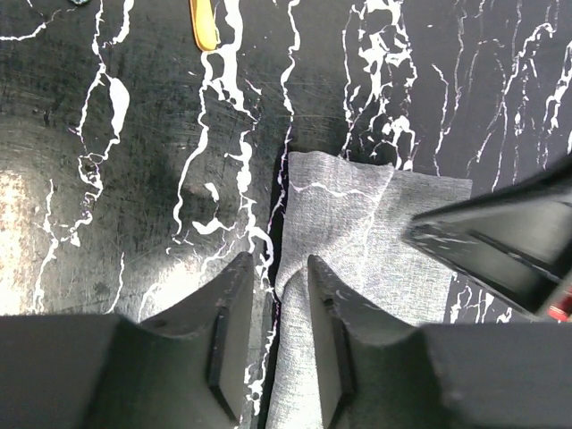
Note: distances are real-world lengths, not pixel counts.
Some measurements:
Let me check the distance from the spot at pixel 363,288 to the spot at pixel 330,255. about 54 mm
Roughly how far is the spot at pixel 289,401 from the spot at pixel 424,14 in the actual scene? about 278 mm
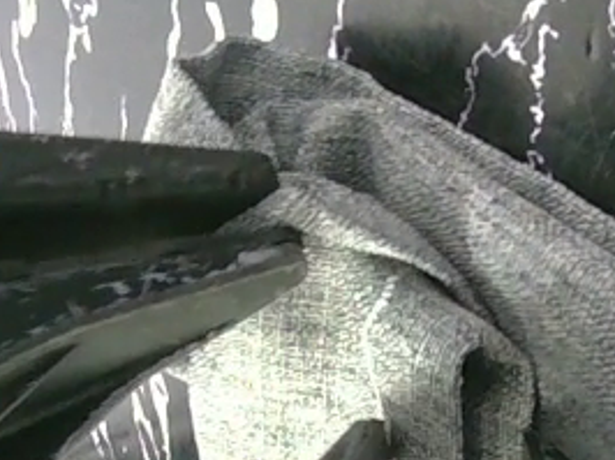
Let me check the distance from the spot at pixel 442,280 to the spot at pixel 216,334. about 34 mm
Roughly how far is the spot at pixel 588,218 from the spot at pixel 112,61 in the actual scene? about 164 mm
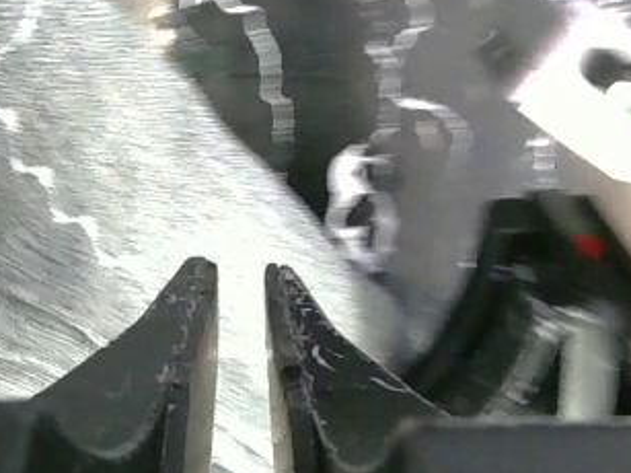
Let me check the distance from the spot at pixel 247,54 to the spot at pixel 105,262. about 65 mm
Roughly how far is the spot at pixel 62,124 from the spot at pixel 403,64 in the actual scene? about 115 mm
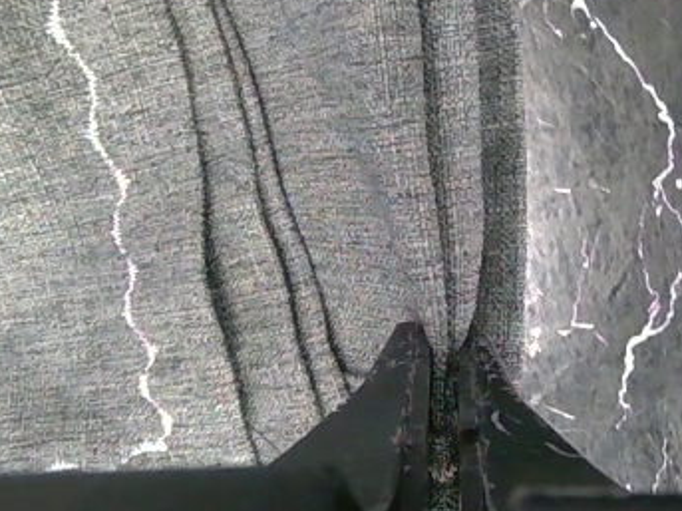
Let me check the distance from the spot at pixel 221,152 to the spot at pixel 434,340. about 68 mm
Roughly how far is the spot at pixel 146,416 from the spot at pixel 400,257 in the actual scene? about 78 mm
